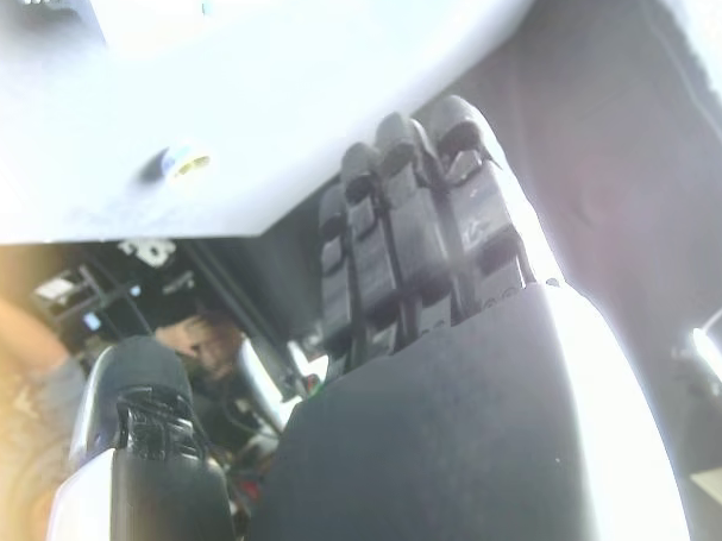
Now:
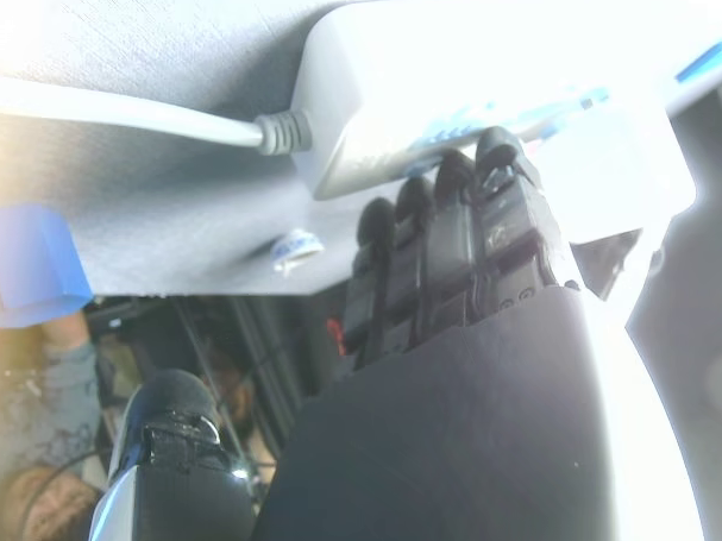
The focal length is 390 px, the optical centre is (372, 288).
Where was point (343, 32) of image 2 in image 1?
out of view
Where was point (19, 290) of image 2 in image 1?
out of view
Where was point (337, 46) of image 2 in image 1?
out of view
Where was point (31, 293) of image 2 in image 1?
out of view
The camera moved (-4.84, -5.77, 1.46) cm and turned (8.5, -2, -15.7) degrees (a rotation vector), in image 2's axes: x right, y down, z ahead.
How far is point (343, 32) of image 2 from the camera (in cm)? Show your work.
In image 1: out of view, so can't triangulate
Depth by eye: about 10.2 cm
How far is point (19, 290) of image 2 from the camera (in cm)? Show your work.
In image 1: out of view, so can't triangulate
Depth by eye: about 12.3 cm
